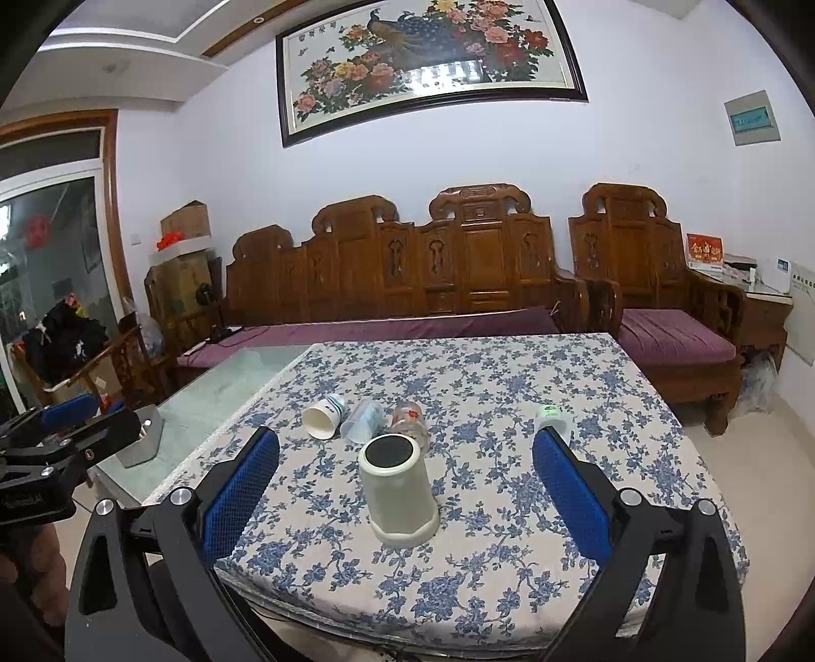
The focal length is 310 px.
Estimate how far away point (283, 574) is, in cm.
29.6
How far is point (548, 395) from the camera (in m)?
0.600
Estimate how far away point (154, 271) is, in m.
1.617
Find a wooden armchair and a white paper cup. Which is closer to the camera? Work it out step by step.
Wooden armchair: at (675, 320), depth ~ 102.7 cm
White paper cup: at (324, 417), depth ~ 56.3 cm
Compare the depths: 56.3 < 102.7
Closer: white paper cup
